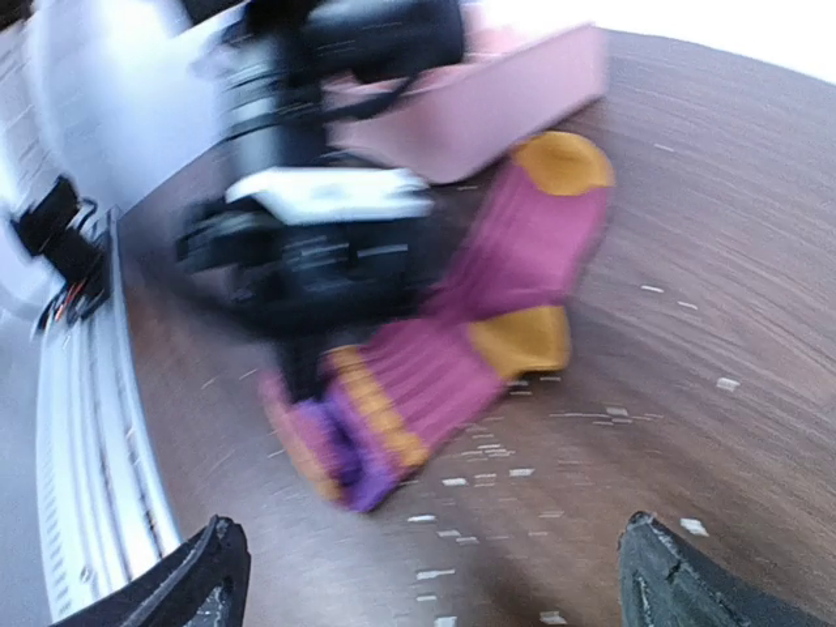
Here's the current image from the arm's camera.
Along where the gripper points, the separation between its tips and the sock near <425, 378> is 12.1 cm.
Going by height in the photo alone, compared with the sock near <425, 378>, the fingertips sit lower.
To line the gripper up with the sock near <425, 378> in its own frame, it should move 0.2 cm to the left and 2.9 cm down.
